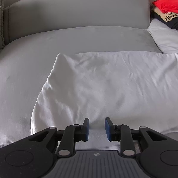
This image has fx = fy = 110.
Question: What's the 3D distance the white garment seen at (111, 84) to the spot at (155, 39)?
Answer: about 38.7 cm

Question: Give the range difference of the sofa backrest seen at (74, 10) relative to the grey sofa seat seen at (10, 78).
Answer: about 18.2 cm

Question: What's nearer the camera in this picture, the spot at (155, 39) or the spot at (141, 87)?
Answer: the spot at (141, 87)

Question: What depth does the camera see the white garment seen at (111, 84) at?
Answer: about 23.1 cm

